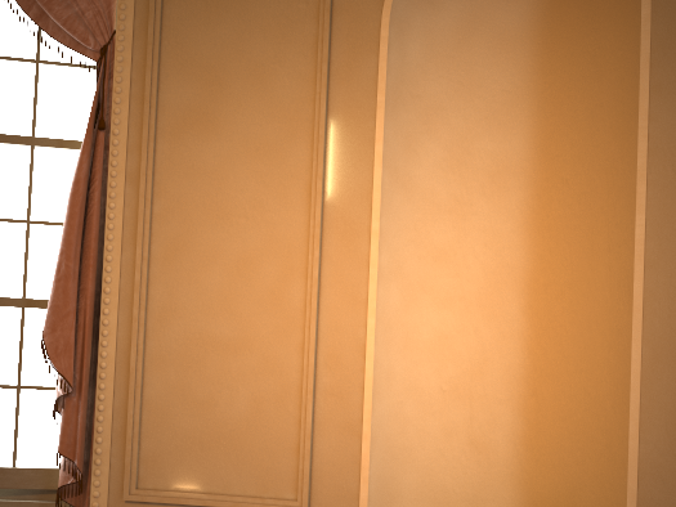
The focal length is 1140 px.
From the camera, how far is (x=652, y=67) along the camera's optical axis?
3.41m

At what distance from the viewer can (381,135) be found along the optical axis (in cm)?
392

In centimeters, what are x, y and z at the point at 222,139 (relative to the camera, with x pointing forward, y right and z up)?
(415, -42, 41)

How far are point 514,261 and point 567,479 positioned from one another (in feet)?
2.60

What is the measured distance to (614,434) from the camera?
148 inches

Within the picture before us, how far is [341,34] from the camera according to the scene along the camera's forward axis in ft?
13.3

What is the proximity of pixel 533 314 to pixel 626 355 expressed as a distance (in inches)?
16.7

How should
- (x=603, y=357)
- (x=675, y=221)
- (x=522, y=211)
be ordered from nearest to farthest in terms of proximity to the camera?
1. (x=675, y=221)
2. (x=603, y=357)
3. (x=522, y=211)

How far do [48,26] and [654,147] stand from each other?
7.55ft

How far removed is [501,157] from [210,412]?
4.56 ft

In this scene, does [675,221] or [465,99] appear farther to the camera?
[465,99]

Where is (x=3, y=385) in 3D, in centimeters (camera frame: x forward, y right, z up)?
(432, -126, -50)

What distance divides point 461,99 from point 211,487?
165 centimetres

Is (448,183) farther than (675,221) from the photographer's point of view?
Yes

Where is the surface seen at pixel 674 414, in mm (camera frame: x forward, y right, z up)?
(3226, 962, -462)

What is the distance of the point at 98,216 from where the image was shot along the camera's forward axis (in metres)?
4.19

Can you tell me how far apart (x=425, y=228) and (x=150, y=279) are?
3.32 feet

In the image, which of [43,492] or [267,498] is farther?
[43,492]

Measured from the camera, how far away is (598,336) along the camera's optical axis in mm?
3877

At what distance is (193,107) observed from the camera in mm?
4193

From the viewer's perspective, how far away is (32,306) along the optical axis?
437 centimetres

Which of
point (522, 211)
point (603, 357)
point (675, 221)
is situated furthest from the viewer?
point (522, 211)

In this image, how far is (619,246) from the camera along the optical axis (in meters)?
3.83
